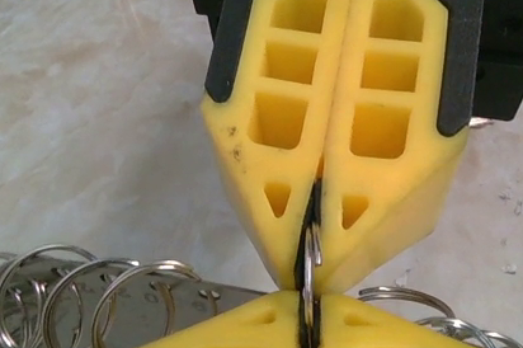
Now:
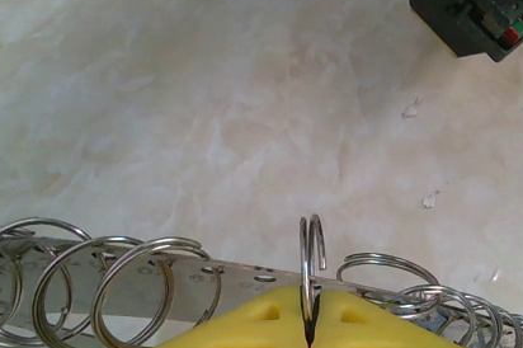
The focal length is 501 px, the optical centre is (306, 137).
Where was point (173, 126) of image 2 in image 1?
[157, 238]
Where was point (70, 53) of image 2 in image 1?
[64, 184]
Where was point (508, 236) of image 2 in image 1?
[481, 305]
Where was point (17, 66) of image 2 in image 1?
[16, 200]
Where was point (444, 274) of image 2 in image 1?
out of view
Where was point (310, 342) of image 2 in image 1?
on the gripper
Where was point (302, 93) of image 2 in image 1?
hidden
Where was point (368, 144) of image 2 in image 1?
hidden
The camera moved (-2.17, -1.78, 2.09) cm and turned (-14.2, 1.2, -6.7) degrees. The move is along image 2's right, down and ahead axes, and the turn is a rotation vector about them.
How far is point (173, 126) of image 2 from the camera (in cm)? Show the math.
Same point in image 1: (157, 238)
Lens distortion: small
Without the rotation = (157, 238) rotated by (14.2, -1.2, 6.7) degrees = (144, 95)
Disparity in y = 95 - 126 = -31 px
Pixels from centre = 95 - 137 = -42 px
Depth = (focal length * move down - pixels from centre * move ahead) / disparity = (501 * (-1.78) - (-42) * 2.09) / (-31) = (-891.78 - (-87.78)) / (-31) = -804 / (-31) = 25.9 cm
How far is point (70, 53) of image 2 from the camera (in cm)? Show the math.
Same point in image 1: (64, 184)
Lens distortion: small
Without the rotation = (64, 184) rotated by (14.2, -1.2, 6.7) degrees = (51, 29)
Disparity in y = 29 - 53 = -24 px
Pixels from centre = 29 - 137 = -108 px
Depth = (focal length * move down - pixels from centre * move ahead) / disparity = (501 * (-1.78) - (-108) * 2.09) / (-24) = (-891.78 - (-225.72)) / (-24) = -666.06 / (-24) = 27.8 cm
